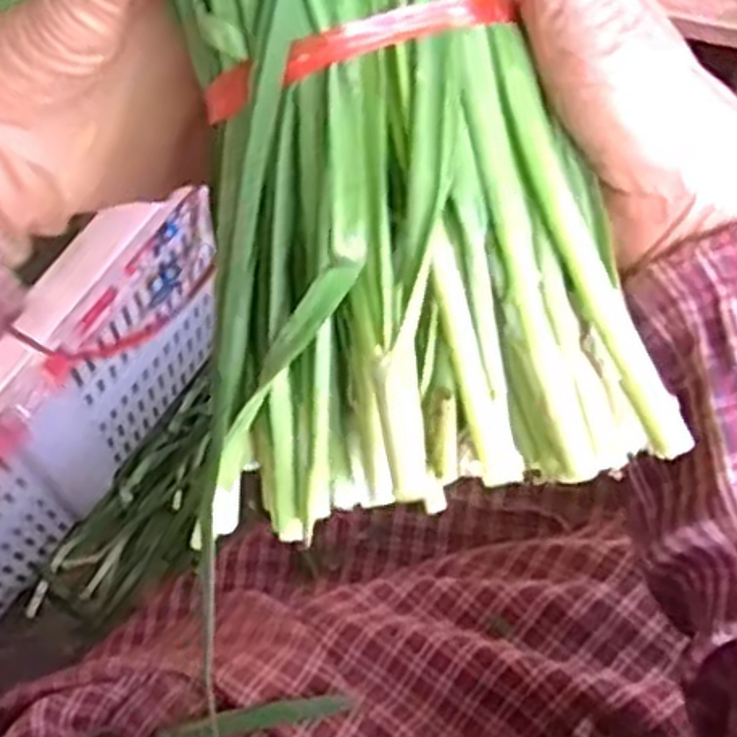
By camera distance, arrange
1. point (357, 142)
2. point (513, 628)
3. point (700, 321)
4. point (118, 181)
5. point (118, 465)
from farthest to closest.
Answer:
1. point (118, 465)
2. point (513, 628)
3. point (118, 181)
4. point (700, 321)
5. point (357, 142)

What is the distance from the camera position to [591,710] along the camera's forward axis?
0.370 metres

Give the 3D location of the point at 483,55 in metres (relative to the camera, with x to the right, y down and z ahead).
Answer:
(0.027, -0.073, 0.237)

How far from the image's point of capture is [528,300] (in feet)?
0.768

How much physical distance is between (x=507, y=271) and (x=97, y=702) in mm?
258

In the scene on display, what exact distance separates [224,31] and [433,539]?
1.070ft

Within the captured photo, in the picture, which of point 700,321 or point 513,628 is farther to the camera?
point 513,628

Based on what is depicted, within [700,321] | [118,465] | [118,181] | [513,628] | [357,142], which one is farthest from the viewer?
[118,465]

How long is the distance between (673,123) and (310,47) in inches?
3.44

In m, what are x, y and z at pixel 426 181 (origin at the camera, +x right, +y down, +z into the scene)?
(0.012, -0.040, 0.221)

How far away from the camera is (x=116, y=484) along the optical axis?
2.608 feet

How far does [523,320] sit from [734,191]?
6.2cm

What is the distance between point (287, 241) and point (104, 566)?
1.981 feet

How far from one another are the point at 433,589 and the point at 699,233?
0.211 metres

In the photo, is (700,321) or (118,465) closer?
(700,321)

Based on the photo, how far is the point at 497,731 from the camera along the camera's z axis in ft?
1.242

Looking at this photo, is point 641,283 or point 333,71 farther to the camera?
point 641,283

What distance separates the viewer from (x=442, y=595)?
0.413 meters

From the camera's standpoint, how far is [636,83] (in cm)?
24.0

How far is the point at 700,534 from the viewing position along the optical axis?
0.845ft

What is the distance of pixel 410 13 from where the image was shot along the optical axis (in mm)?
231

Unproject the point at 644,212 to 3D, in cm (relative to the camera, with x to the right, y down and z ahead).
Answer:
(6.8, -3.9, 25.5)

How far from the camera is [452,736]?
1.253 ft
